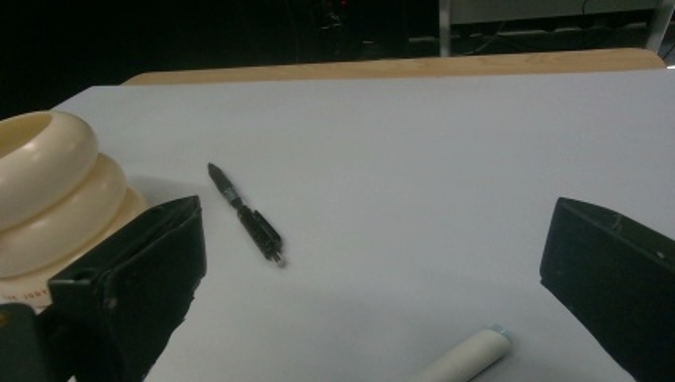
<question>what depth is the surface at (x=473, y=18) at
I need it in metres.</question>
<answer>1.49 metres.</answer>
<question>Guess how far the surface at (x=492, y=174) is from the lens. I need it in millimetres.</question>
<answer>237 millimetres.</answer>
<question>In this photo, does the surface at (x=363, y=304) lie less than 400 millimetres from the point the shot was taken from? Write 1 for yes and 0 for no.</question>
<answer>1</answer>
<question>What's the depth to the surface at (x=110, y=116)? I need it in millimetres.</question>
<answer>479 millimetres.</answer>
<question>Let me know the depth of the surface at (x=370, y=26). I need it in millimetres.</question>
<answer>1938 millimetres.</answer>
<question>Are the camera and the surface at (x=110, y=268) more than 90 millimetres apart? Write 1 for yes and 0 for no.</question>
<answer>0</answer>
